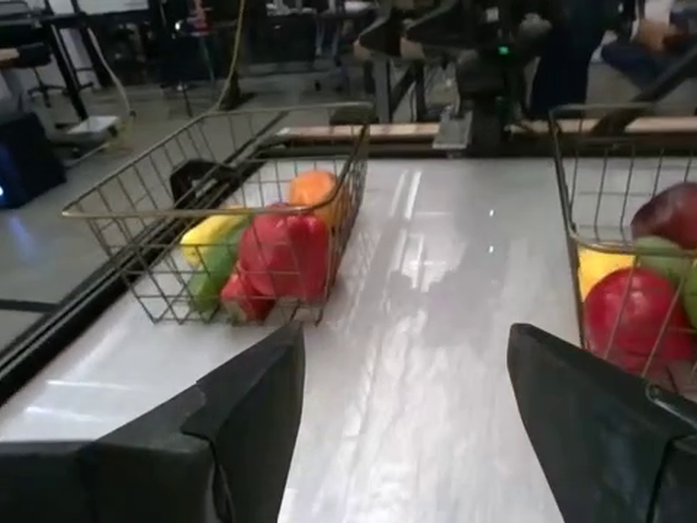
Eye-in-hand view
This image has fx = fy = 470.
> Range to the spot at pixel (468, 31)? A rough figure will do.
The depth at the spot at pixel (468, 31) is 48 centimeters.
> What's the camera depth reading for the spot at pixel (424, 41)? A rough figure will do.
The camera is separated from the spot at pixel (424, 41) by 47 centimeters.
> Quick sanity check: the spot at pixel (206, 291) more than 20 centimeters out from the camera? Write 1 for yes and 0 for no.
1
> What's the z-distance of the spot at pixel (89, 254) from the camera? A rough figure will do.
Seen from the camera, the spot at pixel (89, 254) lies at a depth of 222 centimeters.
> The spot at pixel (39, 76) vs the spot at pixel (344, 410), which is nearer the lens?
Of the spot at pixel (39, 76) and the spot at pixel (344, 410), the lower depth value goes to the spot at pixel (344, 410).
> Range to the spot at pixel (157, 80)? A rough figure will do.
From the viewpoint of this photo, the spot at pixel (157, 80) is 397 centimeters away.
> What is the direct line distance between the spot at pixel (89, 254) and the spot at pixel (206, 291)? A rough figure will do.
distance from the spot at pixel (89, 254) to the spot at pixel (206, 291) is roughly 211 centimeters
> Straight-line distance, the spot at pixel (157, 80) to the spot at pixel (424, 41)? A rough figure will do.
Between the spot at pixel (157, 80) and the spot at pixel (424, 41), the distance is 408 centimeters.
